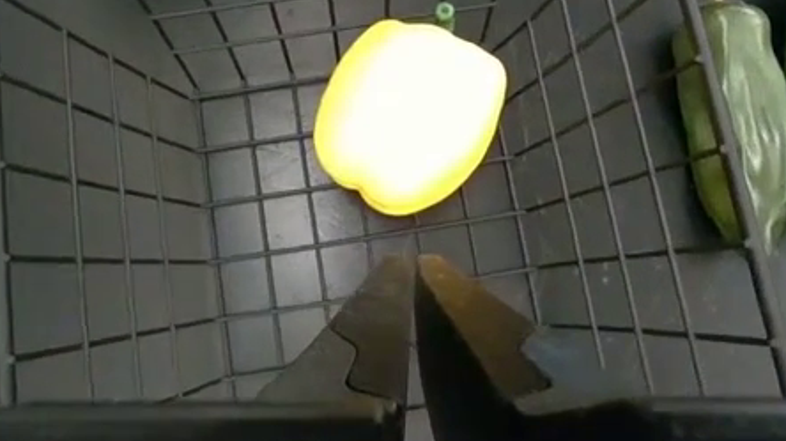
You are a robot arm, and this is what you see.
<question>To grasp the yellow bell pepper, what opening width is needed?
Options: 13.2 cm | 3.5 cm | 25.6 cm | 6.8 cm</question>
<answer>6.8 cm</answer>
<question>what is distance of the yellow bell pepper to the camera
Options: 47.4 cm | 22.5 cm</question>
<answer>22.5 cm</answer>
